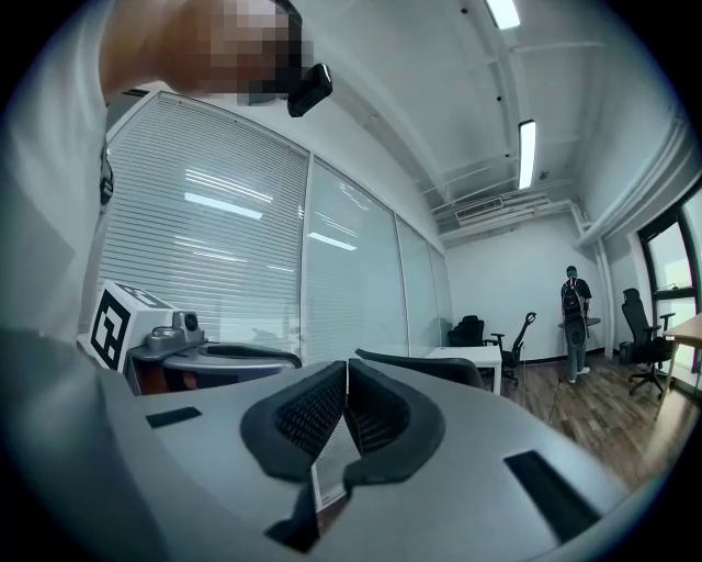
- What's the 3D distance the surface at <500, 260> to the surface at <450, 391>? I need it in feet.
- 12.9 feet
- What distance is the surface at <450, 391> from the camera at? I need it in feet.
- 0.2 feet
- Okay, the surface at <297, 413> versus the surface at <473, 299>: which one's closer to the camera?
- The surface at <297, 413>
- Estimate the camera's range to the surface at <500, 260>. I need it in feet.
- 8.7 feet
